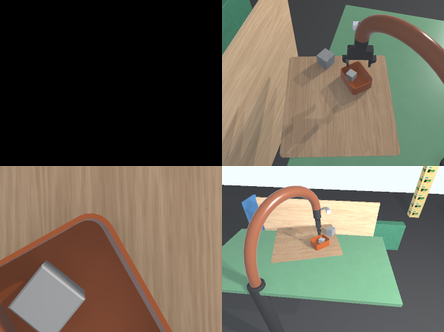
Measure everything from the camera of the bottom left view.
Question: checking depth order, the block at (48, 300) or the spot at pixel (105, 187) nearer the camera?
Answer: the block at (48, 300)

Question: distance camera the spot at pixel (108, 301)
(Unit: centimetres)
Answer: It's 25.1 centimetres away.

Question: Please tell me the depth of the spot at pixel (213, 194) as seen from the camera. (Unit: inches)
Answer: Approximately 10.1 inches.

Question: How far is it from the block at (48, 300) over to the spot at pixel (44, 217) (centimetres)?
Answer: About 6.6 centimetres.

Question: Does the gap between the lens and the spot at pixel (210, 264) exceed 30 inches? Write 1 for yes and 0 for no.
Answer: 0

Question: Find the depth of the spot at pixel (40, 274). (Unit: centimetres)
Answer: About 21.1 centimetres.

